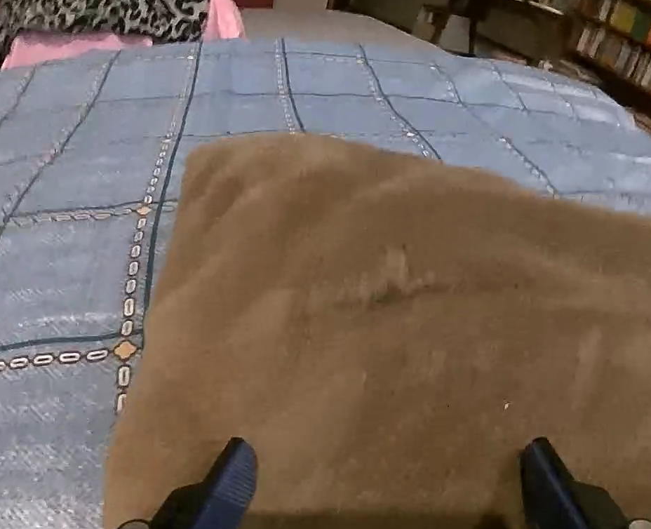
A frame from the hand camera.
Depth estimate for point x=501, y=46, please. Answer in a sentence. The distance between the camera and point x=501, y=46 comes out to 2.89 m.
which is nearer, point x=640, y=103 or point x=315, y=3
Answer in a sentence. Measured from the camera, the closer of point x=640, y=103 and point x=315, y=3 is point x=640, y=103.
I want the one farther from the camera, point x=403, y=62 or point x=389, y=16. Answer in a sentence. In terms of distance to the camera, between point x=403, y=62 and point x=389, y=16 the larger belongs to point x=389, y=16.
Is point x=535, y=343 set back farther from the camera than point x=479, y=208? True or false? false
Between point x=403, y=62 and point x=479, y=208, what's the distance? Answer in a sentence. Measured point to point, point x=403, y=62 and point x=479, y=208 are 0.60 m apart.
